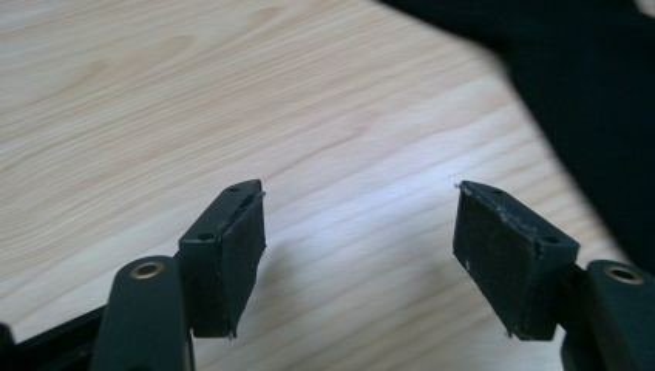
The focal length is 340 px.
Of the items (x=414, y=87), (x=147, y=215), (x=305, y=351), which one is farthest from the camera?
(x=414, y=87)

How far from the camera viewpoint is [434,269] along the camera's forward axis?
0.364 ft

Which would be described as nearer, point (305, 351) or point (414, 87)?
point (305, 351)

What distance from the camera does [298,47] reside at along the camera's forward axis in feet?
0.546

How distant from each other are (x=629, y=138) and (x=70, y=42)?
0.262 metres

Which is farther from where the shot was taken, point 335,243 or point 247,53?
point 247,53

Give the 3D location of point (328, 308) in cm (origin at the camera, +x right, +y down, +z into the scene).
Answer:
(0.0, 3.8, 10.5)

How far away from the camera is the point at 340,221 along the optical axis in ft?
0.393

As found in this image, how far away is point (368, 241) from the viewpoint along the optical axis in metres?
0.116

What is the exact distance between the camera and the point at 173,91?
0.152 meters

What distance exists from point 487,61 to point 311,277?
132mm

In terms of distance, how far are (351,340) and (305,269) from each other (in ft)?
0.086

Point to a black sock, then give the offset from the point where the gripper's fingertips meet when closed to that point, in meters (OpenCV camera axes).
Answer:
(595,99), offset (0.108, -0.045, 0.033)

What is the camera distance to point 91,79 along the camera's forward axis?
156 millimetres

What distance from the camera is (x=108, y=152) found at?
135 millimetres

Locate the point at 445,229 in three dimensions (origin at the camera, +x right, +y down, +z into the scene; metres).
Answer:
(0.041, 0.015, 0.118)

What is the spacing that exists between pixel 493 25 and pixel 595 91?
0.057 metres

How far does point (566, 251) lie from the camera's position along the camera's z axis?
0.063 meters
